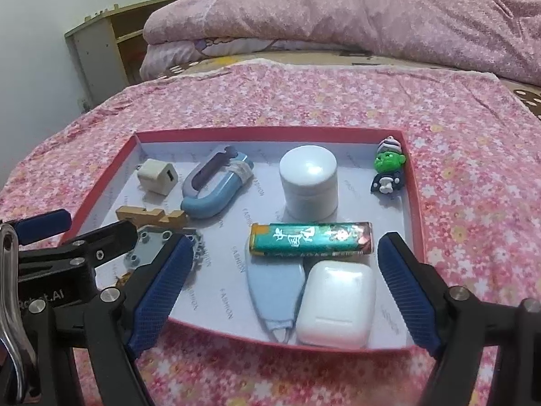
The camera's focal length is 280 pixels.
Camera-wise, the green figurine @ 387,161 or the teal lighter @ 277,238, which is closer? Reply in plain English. The teal lighter is nearer the lens.
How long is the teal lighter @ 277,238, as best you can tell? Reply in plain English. I'd guess 7.9 cm.
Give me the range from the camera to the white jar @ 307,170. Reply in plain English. Roughly 19.2 cm.
